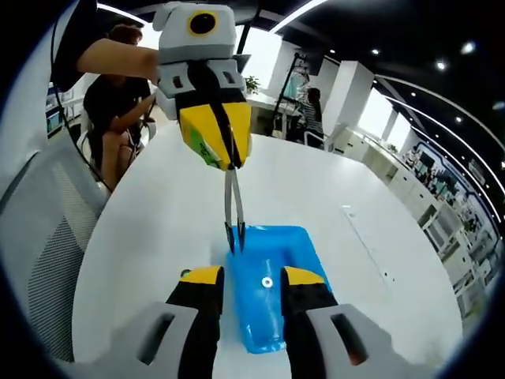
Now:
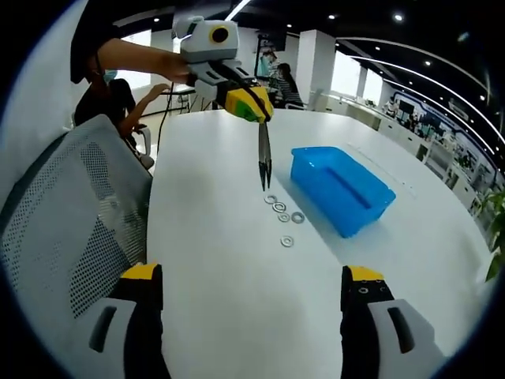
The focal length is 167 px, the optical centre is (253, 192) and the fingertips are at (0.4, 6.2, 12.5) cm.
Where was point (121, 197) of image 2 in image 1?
[72, 226]
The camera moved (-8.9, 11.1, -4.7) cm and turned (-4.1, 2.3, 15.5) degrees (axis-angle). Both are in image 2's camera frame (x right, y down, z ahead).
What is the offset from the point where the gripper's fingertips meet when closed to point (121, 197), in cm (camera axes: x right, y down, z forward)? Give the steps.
Same point in image 1: (72, 226)
Lens distortion: too large to triangulate
Depth ≈ 19.6 cm
Right of the camera ≈ -20.0 cm
Down from the camera ≈ 0.8 cm
From the fingertips = (right, down, depth) − fingertips = (-20.0, 0.8, 19.6) − (0.4, 6.2, 12.5) = (-20.4, -5.4, 7.1) cm
Between the fingers? no
